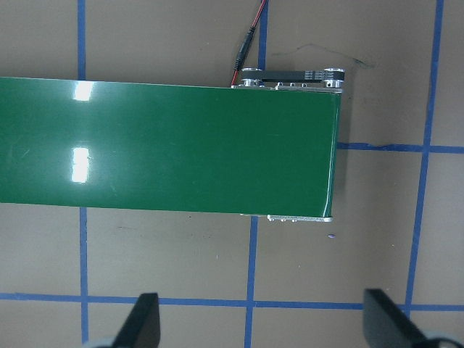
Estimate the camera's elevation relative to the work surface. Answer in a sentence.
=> The camera is at 18.5in.
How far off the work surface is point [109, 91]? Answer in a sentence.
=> Its height is 2.6in.
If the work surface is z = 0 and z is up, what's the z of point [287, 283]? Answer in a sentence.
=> It's 0.0in up.
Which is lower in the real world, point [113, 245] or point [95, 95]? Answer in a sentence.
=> It's point [113, 245].
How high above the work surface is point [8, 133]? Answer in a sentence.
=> It's 2.7in up.
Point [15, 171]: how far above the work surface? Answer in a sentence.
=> It's 2.7in up.
